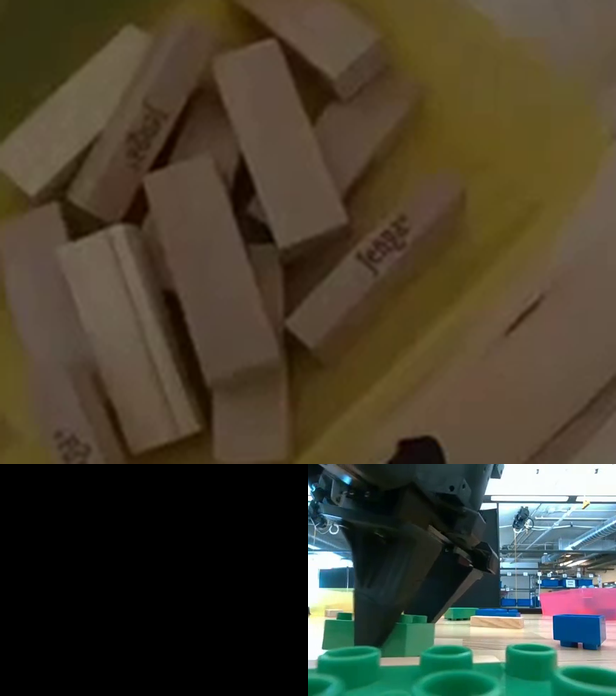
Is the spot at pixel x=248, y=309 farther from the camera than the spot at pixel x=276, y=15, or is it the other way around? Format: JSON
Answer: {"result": "spot at pixel x=276, y=15"}
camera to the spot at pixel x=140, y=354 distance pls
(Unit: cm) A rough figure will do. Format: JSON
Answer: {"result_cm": 31}
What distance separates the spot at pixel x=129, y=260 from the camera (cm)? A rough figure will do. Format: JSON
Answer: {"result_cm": 31}
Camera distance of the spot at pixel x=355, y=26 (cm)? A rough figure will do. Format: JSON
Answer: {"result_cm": 33}
